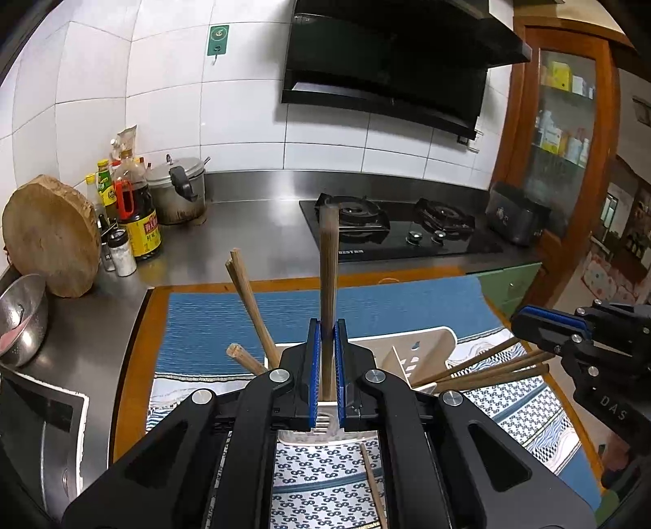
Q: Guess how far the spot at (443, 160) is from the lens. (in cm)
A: 106.9 centimeters
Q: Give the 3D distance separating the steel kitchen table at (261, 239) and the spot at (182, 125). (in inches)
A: 22.0 inches
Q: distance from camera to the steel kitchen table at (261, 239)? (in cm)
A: 69.2 centimeters
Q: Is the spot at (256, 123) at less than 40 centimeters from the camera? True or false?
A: false
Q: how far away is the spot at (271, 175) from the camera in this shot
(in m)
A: 0.906 meters
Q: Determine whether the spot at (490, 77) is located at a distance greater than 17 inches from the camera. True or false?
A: true
